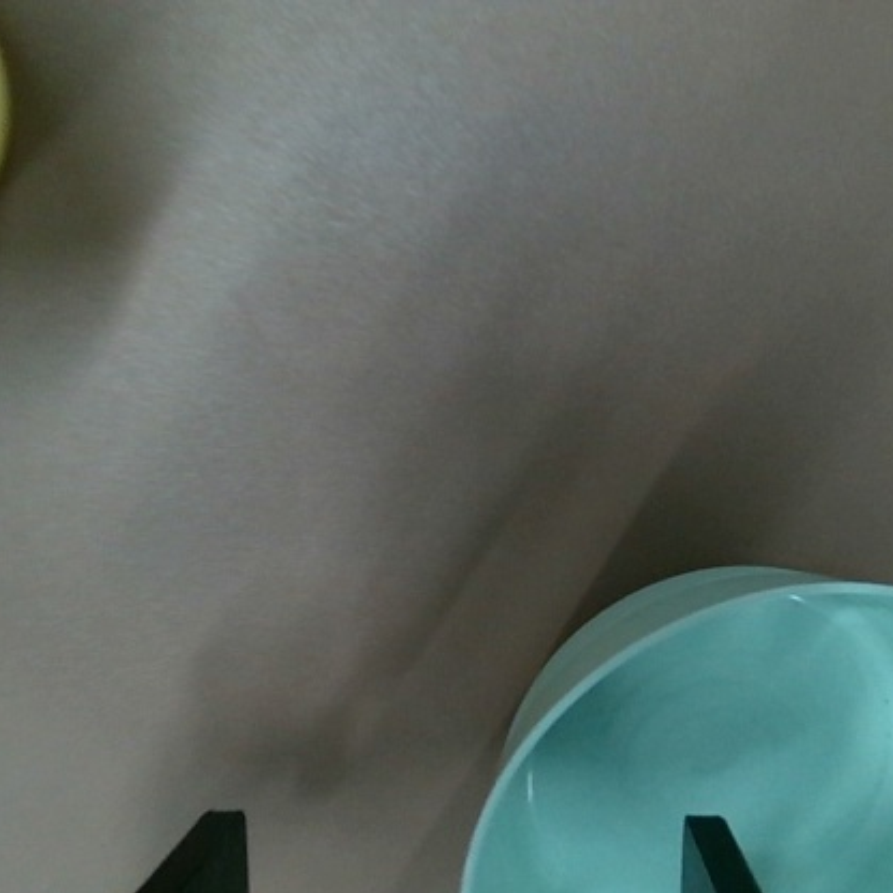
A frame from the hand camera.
The pale mint-green bowl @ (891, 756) - right of the hand or not? Write 1 for yes and 0 for no.
1
For alignment with the pale mint-green bowl, how much vertical motion in the tool frame does the gripper need?
up by 0.005 meters
How far must the jaws travel forward to reach the level of the pale mint-green bowl?
around 0.032 meters
